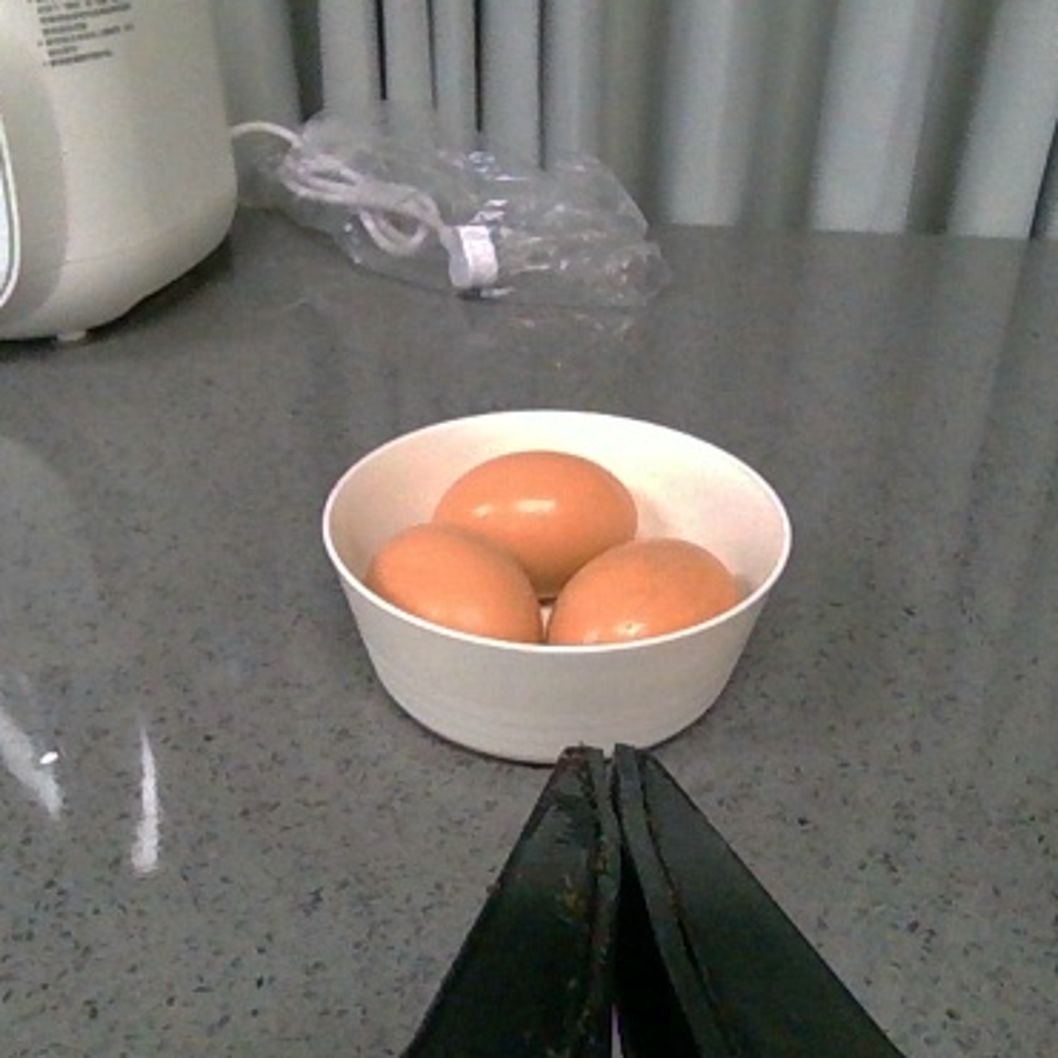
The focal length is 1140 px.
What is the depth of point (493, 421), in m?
0.335
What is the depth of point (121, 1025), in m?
0.216
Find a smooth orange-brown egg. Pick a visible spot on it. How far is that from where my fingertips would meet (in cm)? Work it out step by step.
Where the fingertips would meet: pixel (577, 781), depth ≈ 10.0 cm
Smooth orange-brown egg: pixel (641, 590), depth ≈ 26.6 cm
Ahead = object depth - fingertip depth = 26.6 - 10.0 = 16.6 cm
Right of the fingertips ≈ 2.8 cm
Down from the fingertips ≈ -0.7 cm
Total distance = √(ahead² + right² + down²) = √(16.6² + 2.8² + (-0.7)²) = 16.8 cm
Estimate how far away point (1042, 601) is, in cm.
33.9
